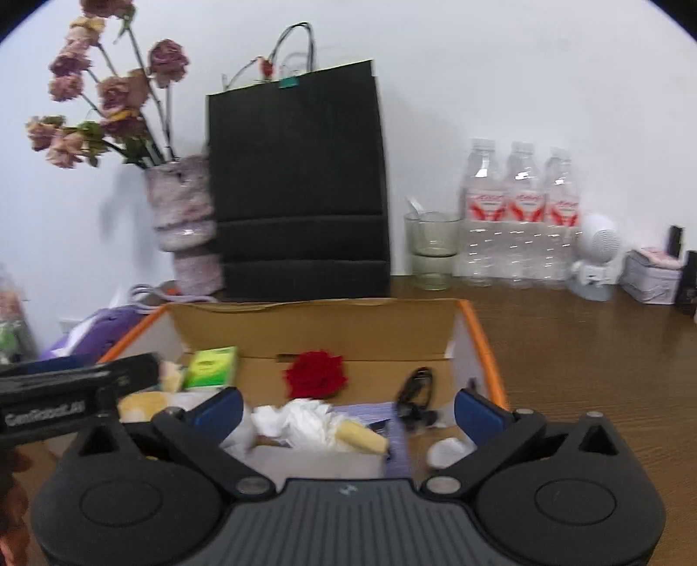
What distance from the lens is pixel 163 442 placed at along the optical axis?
0.234 ft

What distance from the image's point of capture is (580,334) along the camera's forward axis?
0.341 m

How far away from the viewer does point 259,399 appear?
0.295 meters

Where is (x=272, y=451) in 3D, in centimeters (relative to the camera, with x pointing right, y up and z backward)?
(-5.0, -8.7, -18.7)

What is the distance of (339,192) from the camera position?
1.282 feet

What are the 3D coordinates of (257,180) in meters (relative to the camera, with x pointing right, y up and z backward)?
(-0.129, 0.182, -0.406)

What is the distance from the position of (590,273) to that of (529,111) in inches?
10.80

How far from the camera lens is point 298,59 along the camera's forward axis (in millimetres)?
398

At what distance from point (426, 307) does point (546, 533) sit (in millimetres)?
263

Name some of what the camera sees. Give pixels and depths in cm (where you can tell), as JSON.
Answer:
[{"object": "red fabric flower", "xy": [316, 375], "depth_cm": 27.7}, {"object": "coiled black cable", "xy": [416, 390]}, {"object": "pale yellow block", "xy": [364, 436], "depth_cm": 19.0}, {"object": "bench", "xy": [588, 348], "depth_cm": 31.2}]

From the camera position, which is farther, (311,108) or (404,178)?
(404,178)

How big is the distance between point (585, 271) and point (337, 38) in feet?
1.786

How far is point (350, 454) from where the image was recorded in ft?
0.602

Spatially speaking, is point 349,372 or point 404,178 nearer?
point 349,372

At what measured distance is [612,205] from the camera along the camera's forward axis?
40.0 cm

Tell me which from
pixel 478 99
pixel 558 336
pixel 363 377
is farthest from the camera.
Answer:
pixel 478 99

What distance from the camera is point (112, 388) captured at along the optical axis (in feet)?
0.382

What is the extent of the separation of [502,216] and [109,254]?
2.926 feet
